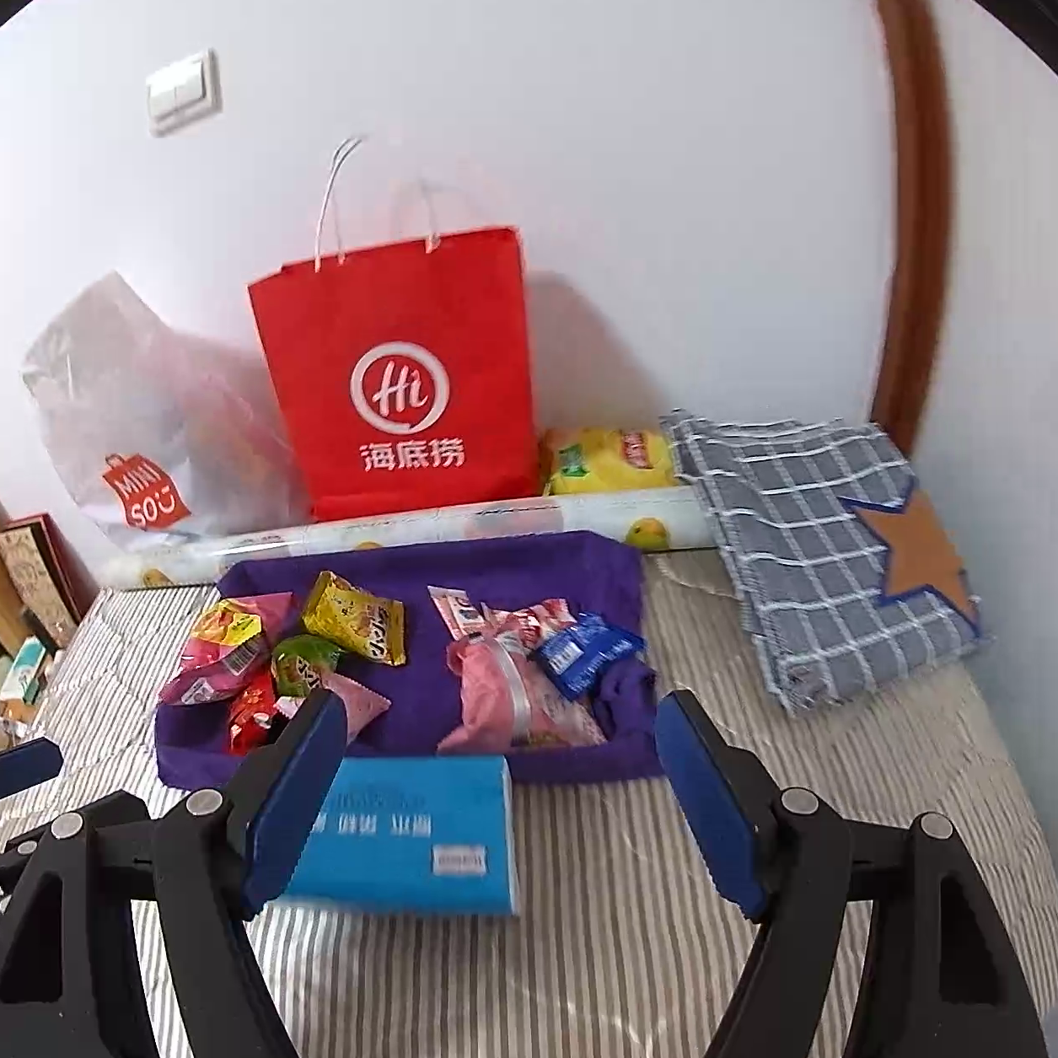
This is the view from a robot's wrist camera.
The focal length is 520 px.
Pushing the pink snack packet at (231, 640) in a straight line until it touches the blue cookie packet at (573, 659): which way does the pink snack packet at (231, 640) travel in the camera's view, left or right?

Right.

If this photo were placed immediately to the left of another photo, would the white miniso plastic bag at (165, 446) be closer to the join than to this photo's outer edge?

No.

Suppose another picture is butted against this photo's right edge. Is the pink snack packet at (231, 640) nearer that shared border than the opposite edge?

No.

